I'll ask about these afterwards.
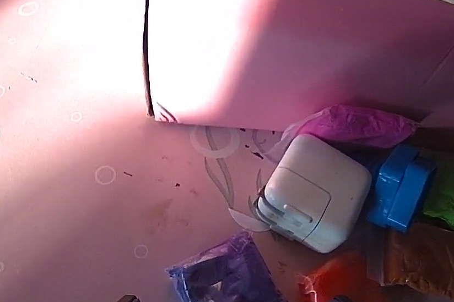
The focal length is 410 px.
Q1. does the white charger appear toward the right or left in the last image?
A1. right

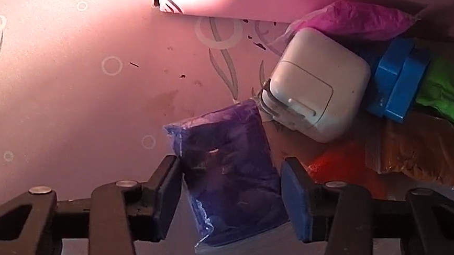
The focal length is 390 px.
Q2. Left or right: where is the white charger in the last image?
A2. right

